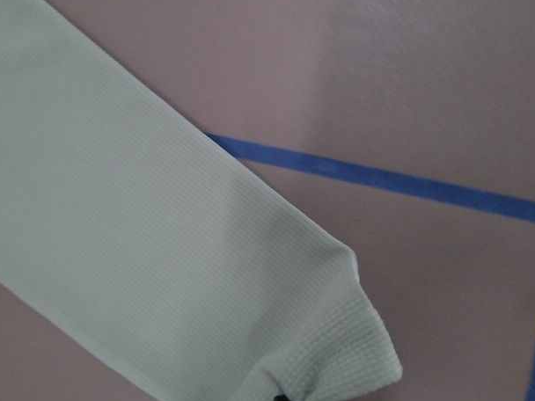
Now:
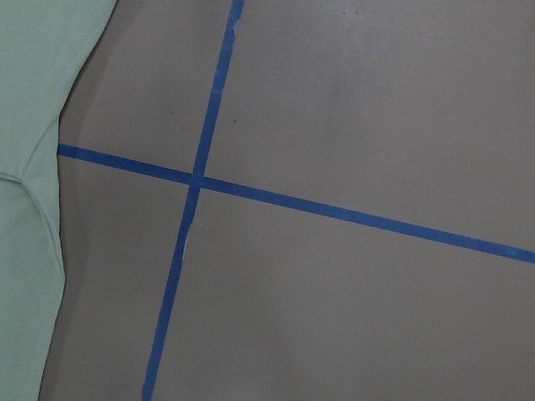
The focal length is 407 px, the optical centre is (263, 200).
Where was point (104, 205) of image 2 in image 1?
out of view
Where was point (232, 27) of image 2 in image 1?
out of view
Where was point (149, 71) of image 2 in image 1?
out of view
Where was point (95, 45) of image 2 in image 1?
out of view
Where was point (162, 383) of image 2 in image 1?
out of view
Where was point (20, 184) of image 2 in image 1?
out of view
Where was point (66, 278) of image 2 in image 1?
out of view
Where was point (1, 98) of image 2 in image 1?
out of view
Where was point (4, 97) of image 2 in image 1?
out of view
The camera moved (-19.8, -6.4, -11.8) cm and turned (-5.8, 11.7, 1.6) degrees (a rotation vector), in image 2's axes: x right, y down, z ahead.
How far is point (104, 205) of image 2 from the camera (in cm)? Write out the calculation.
In image 1: out of view, so can't triangulate
Depth ≈ 35.2 cm
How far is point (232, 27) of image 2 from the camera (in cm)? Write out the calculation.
In image 1: out of view, so can't triangulate
Depth ≈ 34.7 cm
